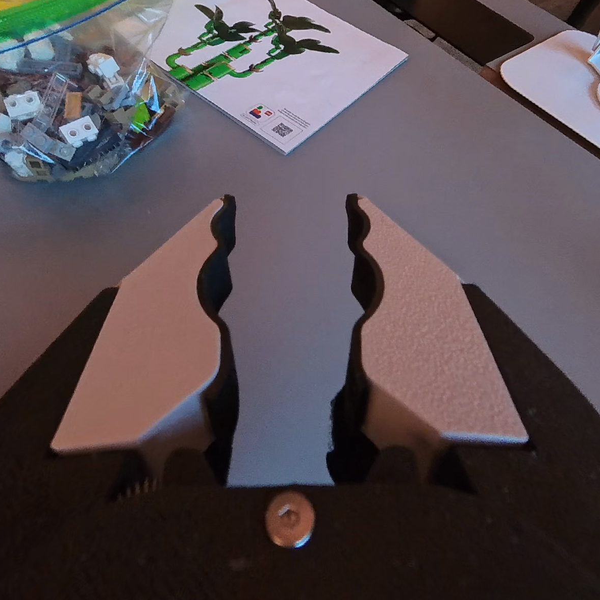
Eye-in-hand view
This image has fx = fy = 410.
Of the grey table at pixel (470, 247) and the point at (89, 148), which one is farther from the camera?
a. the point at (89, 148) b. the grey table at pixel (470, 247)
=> b
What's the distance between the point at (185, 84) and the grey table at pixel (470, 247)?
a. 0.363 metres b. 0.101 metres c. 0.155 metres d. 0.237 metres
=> d
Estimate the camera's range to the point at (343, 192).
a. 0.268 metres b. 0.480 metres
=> a
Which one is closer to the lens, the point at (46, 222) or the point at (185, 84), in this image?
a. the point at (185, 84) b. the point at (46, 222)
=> b
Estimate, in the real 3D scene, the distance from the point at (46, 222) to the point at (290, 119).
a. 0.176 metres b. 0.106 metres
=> a
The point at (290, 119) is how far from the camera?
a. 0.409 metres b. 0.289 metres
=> b
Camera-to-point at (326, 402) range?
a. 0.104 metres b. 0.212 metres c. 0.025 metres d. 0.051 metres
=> b
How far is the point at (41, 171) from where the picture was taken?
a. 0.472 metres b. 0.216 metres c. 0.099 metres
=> b
